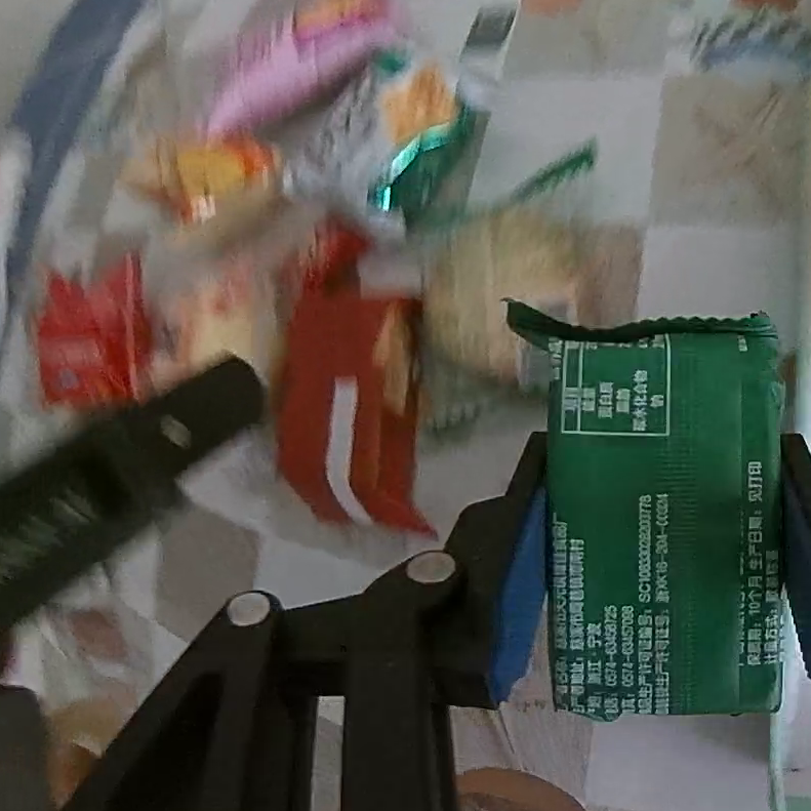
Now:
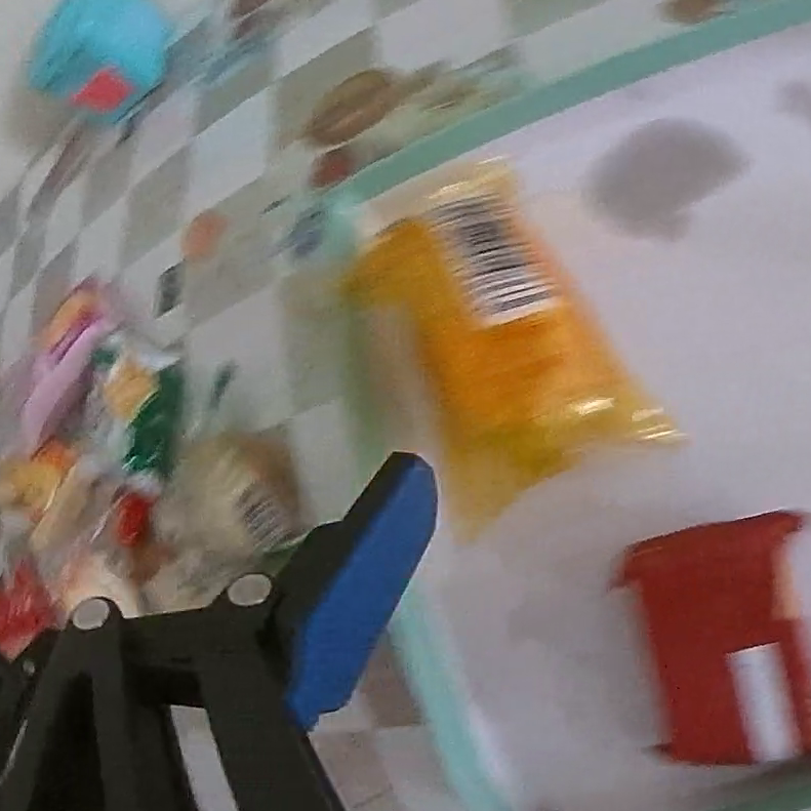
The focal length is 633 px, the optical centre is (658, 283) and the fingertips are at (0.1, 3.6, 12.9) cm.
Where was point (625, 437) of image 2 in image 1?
out of view
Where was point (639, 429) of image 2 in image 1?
out of view
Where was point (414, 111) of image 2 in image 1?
out of view
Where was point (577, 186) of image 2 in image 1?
out of view
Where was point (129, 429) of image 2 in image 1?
[398, 154]
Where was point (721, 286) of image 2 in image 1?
out of view
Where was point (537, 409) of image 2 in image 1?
out of view
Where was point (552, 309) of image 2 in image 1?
out of view
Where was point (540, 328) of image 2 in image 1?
out of view
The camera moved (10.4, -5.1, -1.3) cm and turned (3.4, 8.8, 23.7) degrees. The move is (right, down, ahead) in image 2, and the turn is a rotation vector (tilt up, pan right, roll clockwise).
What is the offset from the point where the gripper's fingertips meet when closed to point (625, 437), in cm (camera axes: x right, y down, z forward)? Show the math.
In image 1: out of view, so can't triangulate
Depth ≈ 17.1 cm
Right of the camera = (x - centre x) · depth / focal length = (625 - 658) · 17.1 / 633 = -0.9 cm
Down from the camera = (y - centre y) · depth / focal length = (437 - 283) · 17.1 / 633 = 4.2 cm
Offset = (right, down, depth) - fingertips = (-0.9, 4.2, 17.1) - (0.1, 3.6, 12.9) = (-1.0, 0.6, 4.2) cm
Would the fingertips close on that exact spot? no
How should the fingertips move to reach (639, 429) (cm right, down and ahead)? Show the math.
In image 1: out of view, so can't triangulate
Depth ≈ 17.4 cm
Right of the camera = (x - centre x) · depth / focal length = (639 - 658) · 17.4 / 633 = -0.5 cm
Down from the camera = (y - centre y) · depth / focal length = (429 - 283) · 17.4 / 633 = 4.0 cm
Offset = (right, down, depth) - fingertips = (-0.5, 4.0, 17.4) - (0.1, 3.6, 12.9) = (-0.6, 0.4, 4.5) cm
Would the fingertips close on that exact spot? no
